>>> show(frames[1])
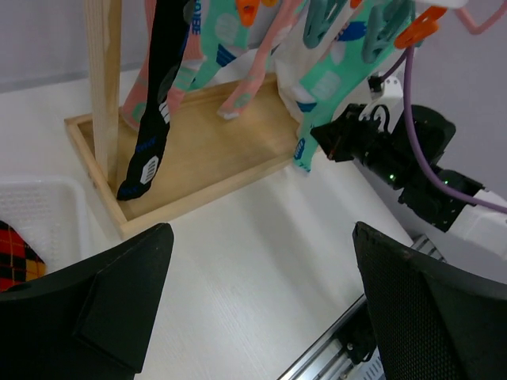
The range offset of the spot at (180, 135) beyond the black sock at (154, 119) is 23.8 cm.
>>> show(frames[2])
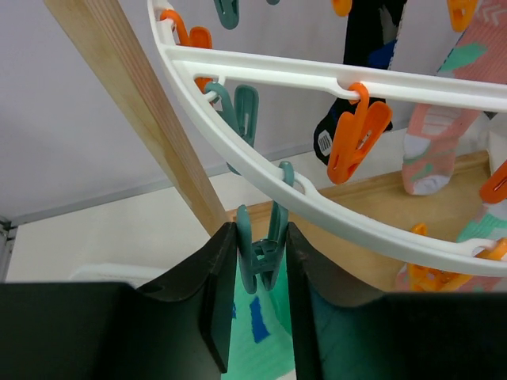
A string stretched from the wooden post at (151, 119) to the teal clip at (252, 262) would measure 11.2 cm.
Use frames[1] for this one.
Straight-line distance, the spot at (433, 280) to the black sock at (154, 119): 42.0 cm.
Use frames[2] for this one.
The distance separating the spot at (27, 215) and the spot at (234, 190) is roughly 50.9 cm.
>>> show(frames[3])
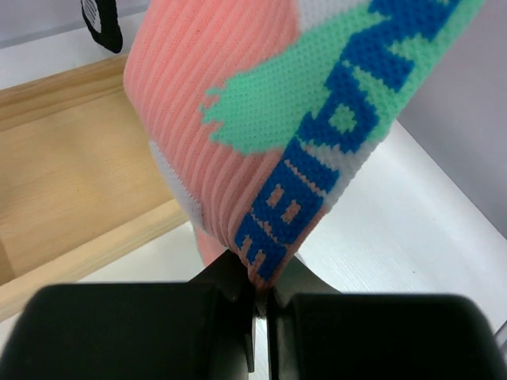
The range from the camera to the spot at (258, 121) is 8.0 cm.
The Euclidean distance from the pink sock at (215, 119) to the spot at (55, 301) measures 6.5 cm.
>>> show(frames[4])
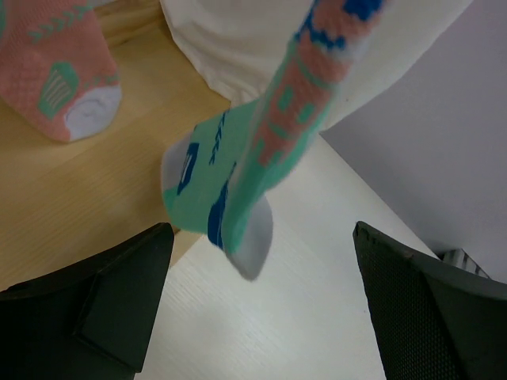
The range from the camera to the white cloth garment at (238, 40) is 32.8 cm.
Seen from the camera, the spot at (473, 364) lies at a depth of 6.5 cm.
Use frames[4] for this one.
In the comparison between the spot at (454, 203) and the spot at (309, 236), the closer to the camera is the spot at (309, 236).
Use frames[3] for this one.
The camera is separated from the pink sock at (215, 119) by 8.9 cm.
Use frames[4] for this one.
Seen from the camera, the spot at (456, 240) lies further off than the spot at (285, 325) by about 17.7 cm.
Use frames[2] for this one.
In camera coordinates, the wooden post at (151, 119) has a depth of 19.1 cm.
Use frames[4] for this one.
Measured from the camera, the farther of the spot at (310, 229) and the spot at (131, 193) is the spot at (310, 229).
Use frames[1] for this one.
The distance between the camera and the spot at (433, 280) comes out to 7.9 cm.
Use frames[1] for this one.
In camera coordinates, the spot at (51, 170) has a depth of 54.2 cm.
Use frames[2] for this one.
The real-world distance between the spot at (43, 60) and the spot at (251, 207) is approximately 40.0 cm.
